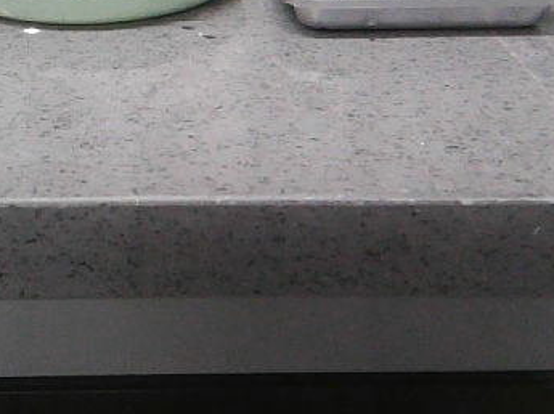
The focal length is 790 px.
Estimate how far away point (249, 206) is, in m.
0.261
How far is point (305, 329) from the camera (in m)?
0.302
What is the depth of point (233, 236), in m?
0.264
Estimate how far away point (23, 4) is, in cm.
39.6
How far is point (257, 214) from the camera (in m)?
0.261
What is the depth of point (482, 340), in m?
0.306
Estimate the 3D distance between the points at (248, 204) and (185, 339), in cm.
7.5
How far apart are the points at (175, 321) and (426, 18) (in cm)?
19.4
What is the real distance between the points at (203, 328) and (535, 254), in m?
0.124
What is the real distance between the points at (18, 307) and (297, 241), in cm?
11.1
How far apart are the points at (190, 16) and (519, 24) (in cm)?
16.9
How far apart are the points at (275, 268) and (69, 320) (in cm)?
8.5
